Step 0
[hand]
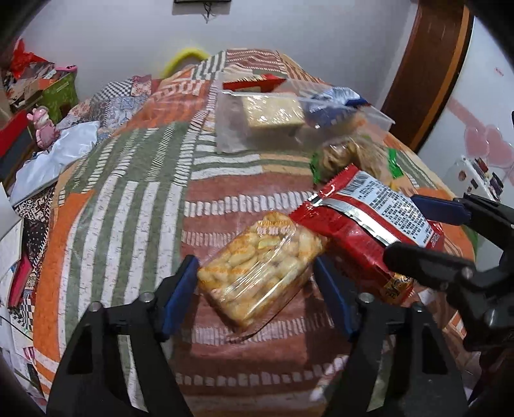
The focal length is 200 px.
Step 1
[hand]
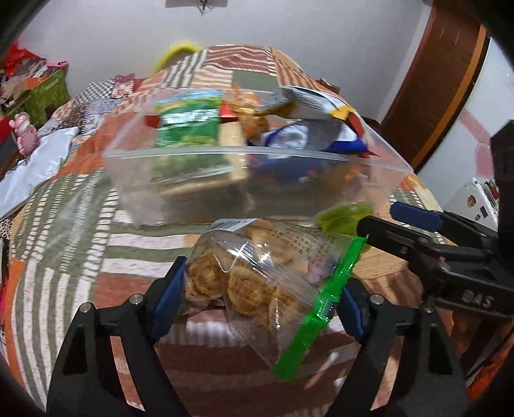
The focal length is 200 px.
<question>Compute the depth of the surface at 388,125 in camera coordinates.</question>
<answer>Approximately 176.0 centimeters</answer>
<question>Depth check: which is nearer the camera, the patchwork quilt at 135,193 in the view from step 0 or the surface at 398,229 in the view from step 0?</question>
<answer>The surface at 398,229 in the view from step 0</answer>
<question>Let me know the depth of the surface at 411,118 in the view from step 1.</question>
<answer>Approximately 142.9 centimeters</answer>
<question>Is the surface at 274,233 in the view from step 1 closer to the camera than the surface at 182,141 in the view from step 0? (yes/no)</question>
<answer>Yes</answer>
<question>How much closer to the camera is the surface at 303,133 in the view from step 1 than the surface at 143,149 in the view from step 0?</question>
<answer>6.5 centimeters</answer>
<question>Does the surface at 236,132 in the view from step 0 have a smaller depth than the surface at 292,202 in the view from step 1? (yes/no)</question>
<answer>No</answer>
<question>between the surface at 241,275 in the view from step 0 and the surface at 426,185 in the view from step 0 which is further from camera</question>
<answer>The surface at 426,185 in the view from step 0</answer>
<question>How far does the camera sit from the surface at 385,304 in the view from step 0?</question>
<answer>Approximately 6.3 centimeters</answer>
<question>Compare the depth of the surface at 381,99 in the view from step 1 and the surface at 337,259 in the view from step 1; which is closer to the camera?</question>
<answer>The surface at 337,259 in the view from step 1</answer>
